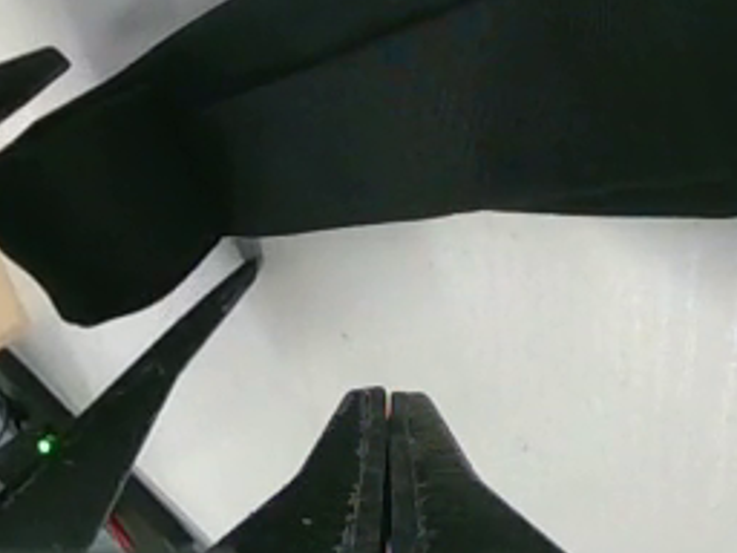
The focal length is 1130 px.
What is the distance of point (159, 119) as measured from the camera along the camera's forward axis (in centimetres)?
24.0

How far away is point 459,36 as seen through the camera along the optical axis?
0.535ft

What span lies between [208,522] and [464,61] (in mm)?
386

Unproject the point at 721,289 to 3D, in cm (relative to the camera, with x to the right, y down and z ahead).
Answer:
(5.4, 0.2, 17.2)

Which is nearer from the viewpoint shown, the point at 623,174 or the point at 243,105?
the point at 623,174

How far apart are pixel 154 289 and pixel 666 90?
143 mm

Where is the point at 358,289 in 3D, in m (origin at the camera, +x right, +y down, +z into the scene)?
(-0.004, 0.004, 0.265)

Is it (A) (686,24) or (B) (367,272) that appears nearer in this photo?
(A) (686,24)

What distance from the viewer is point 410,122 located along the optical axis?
18.4 centimetres

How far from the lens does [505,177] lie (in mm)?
175

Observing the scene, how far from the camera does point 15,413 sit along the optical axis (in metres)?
0.619

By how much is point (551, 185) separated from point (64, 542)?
11.0 centimetres

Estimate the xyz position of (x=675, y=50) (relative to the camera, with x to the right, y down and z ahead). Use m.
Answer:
(0.037, -0.027, 0.134)

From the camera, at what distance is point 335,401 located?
0.316 m

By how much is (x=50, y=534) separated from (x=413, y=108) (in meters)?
0.101

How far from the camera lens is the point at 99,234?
0.794 feet

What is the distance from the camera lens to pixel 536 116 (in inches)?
6.36

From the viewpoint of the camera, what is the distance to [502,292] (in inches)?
8.69

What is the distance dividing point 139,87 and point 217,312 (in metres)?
0.057

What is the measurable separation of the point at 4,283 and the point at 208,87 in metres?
0.325
